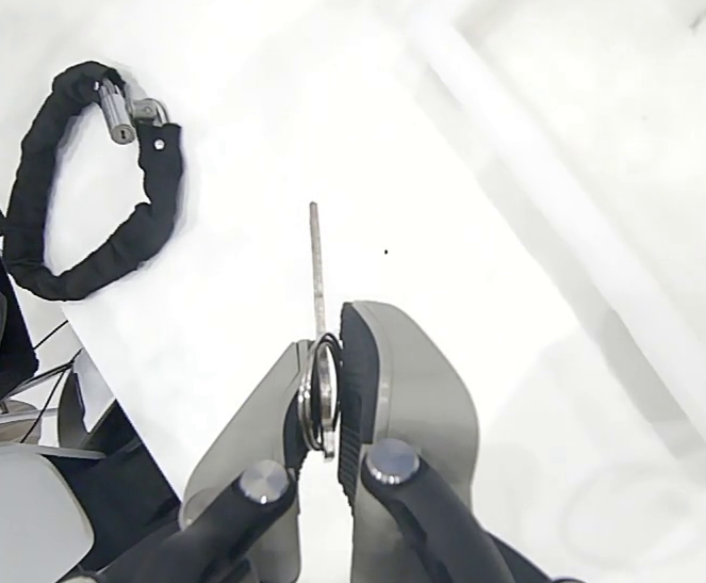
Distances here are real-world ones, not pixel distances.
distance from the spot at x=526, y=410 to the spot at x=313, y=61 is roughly 25.7 centimeters
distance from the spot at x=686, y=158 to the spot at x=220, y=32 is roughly 30.4 centimeters
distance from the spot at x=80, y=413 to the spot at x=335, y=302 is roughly 82.8 centimeters
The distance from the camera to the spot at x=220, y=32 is 36.8 centimeters.
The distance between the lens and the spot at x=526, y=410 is 30.0 centimeters.
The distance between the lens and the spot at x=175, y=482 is 45.3 centimeters.
